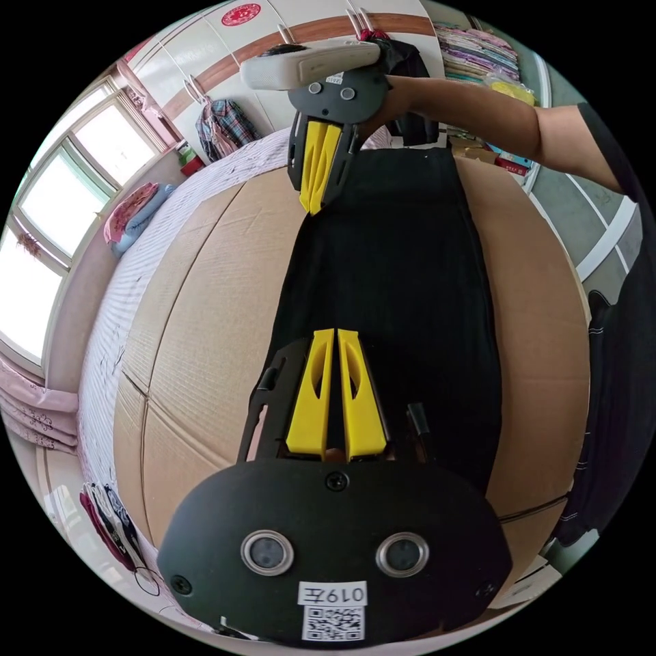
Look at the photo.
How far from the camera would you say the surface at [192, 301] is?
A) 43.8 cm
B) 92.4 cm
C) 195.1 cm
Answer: A
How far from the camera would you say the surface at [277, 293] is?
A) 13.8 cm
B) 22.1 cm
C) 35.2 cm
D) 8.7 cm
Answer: C
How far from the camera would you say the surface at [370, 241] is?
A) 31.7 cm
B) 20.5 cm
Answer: A
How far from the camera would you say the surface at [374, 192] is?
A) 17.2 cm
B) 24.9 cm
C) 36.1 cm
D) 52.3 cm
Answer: C
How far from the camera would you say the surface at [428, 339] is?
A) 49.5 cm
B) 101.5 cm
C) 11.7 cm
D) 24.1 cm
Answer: D
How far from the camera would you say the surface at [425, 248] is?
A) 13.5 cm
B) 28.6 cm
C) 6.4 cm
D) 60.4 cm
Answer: B
